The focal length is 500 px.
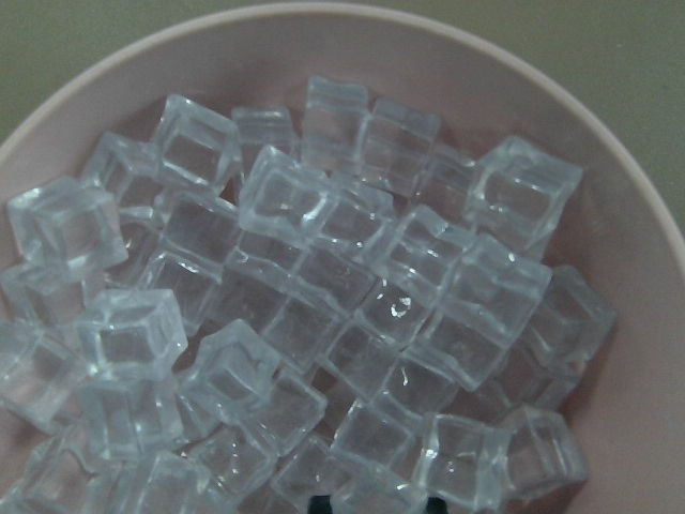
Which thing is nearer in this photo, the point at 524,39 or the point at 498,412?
the point at 498,412

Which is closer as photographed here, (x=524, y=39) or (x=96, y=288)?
(x=96, y=288)

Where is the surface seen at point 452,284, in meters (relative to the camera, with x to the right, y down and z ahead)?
(0.034, 0.008, 0.154)

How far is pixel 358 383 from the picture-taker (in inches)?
6.34

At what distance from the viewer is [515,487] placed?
0.469 ft

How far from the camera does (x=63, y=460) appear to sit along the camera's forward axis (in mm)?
143

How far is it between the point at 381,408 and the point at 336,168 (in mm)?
80

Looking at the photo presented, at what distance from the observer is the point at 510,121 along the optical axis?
0.148 m

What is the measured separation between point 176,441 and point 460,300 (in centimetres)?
9.7

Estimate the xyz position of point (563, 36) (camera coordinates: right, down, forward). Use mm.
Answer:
(106, -108, 240)

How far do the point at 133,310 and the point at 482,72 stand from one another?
0.123m

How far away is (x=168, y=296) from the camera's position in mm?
152

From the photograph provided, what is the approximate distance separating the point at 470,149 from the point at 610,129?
0.106 meters

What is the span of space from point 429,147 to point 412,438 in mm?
94

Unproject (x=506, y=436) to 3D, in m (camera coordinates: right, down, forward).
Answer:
(0.049, 0.053, 0.148)

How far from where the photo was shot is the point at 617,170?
12.9 cm

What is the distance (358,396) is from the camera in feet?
0.529

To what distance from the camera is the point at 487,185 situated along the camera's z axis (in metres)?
0.152

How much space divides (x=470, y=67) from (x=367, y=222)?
56 millimetres

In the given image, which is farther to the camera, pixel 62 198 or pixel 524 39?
pixel 524 39

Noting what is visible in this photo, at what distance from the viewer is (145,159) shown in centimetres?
16.0
